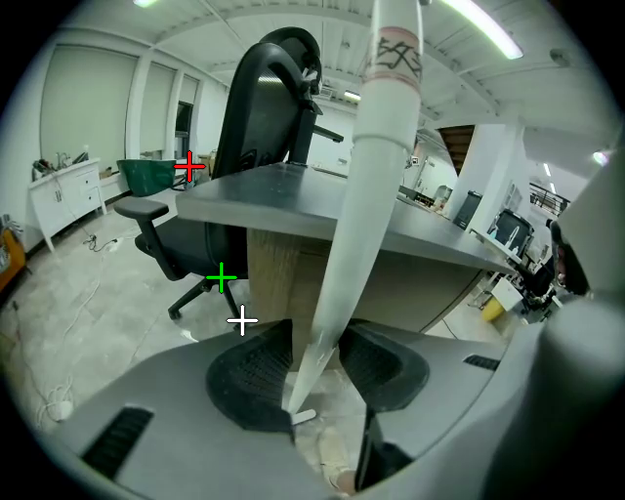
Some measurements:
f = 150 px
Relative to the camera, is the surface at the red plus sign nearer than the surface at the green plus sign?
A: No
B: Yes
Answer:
A: No
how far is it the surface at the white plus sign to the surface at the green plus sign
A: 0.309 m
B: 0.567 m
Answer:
A: 0.309 m
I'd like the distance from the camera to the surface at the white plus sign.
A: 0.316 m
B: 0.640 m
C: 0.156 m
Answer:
B: 0.640 m
